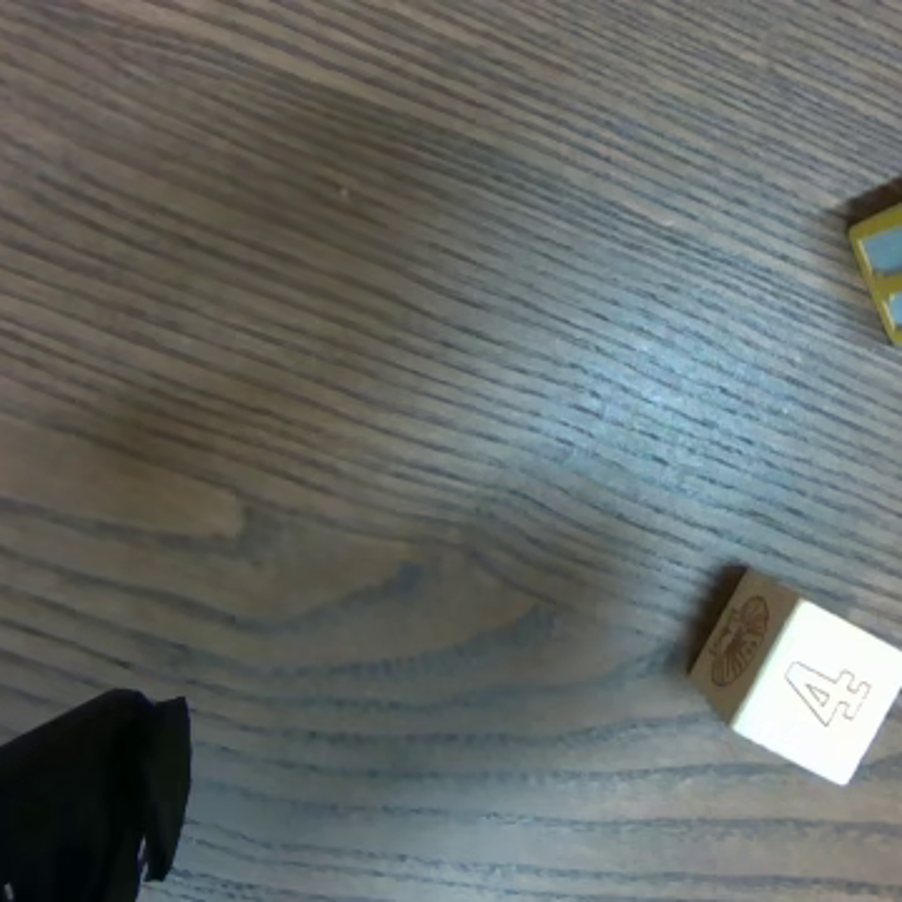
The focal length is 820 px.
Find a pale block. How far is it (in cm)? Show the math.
Pixel: (798, 677)
Opposite edges: (712, 631), (880, 726)
Size in pixels = sqrt((880 - 712)^2 + (726 - 631)^2) = 193 px
Physical size: about 3.9 cm
Distance = focal length * physical size / size in pixels = 820 * 3.9 / 193 = 16.6 cm
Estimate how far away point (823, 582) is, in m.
0.194
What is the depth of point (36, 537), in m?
0.168
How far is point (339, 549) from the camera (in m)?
0.177
